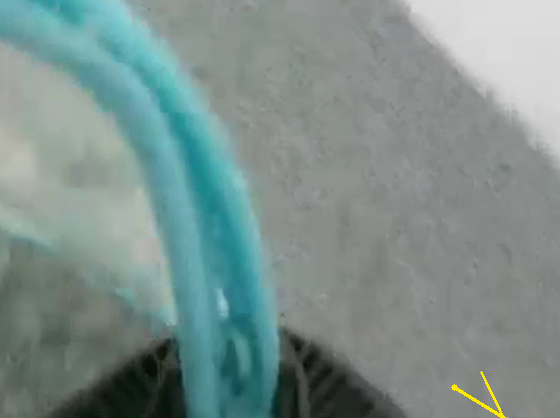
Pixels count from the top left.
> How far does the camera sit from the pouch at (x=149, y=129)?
9.9 centimetres
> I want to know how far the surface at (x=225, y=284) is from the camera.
11.9 centimetres
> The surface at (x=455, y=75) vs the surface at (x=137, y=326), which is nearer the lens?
the surface at (x=137, y=326)
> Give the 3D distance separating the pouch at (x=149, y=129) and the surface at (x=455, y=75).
45.5 centimetres
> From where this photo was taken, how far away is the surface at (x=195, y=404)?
11.8 centimetres
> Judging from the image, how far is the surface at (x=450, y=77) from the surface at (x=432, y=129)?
5.8 centimetres
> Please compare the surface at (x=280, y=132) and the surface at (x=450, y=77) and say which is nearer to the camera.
the surface at (x=280, y=132)
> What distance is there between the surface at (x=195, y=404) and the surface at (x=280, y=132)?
30.8 centimetres
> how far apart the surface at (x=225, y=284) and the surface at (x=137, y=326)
20.3 centimetres
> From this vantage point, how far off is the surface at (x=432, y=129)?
48.5 centimetres
